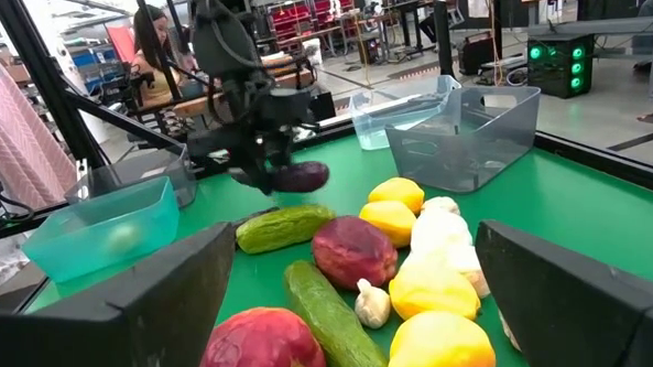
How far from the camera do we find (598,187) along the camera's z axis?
410mm

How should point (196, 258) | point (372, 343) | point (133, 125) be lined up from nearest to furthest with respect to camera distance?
1. point (196, 258)
2. point (372, 343)
3. point (133, 125)

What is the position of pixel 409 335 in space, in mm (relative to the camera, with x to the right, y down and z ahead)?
(52, 95, 229)

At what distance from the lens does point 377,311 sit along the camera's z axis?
289mm

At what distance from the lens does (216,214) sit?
601mm

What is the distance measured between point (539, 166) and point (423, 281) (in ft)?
0.999

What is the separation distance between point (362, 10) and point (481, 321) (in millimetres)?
4927

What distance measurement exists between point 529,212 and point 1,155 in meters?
4.193

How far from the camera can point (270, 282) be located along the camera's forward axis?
38.5 cm

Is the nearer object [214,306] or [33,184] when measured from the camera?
[214,306]

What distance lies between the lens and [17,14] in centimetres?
62.8

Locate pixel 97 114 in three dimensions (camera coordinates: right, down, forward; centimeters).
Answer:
(-47.9, -14.5, 73.4)

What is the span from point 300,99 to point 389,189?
15.2 centimetres

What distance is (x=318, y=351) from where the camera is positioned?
242 millimetres

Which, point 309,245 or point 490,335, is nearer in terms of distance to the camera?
point 490,335

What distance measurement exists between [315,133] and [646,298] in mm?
806

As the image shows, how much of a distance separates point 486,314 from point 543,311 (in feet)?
0.768

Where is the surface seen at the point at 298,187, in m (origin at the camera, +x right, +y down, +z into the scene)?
(-0.036, 0.005, 0.468)

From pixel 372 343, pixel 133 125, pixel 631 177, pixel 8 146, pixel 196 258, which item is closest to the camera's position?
pixel 196 258

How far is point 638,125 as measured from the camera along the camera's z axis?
2.611 metres

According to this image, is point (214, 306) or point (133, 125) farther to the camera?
point (133, 125)

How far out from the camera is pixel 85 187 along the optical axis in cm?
71.1

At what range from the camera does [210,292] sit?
8.9 centimetres
